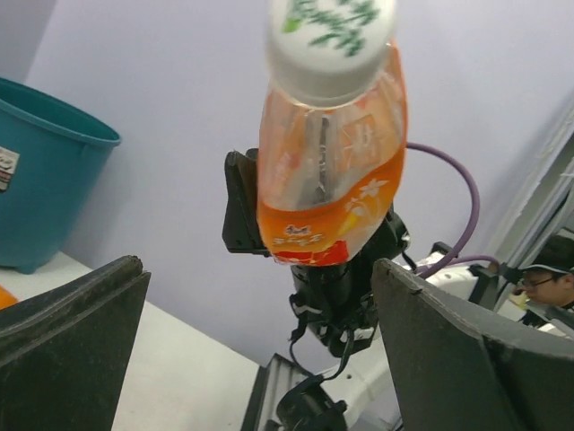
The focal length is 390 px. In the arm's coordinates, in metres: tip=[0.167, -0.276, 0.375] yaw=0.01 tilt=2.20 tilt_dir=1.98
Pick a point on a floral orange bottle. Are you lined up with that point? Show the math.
Floral orange bottle: at (360, 132)
Going straight down, the gripper lands at: (256, 264)
Offset right in the picture ≈ 0.009 m
Offset up in the picture ≈ -0.007 m, after correcting for the viewing angle (in raw pixels, the point is above the landing spot)
Picture right, in the arm's axes = (cos(yaw), sin(yaw)) = (cos(0.01), sin(0.01)) = (1.000, 0.010)
Picture up, in the arm's axes = (-sin(yaw), cos(yaw)) = (-0.010, 1.000)
Move = offset right × picture right + offset up × picture up = 0.009 × (1.000, 0.010) + (-0.007) × (-0.010, 1.000) = (0.009, -0.007) m
Target = tip + move = (0.167, -0.276) + (0.009, -0.007) = (0.176, -0.283) m
Distance to move = √(0.009² + (-0.007)²) = 0.011 m
Lined up (within 0.02 m)? 0.011 < 0.02, so yes
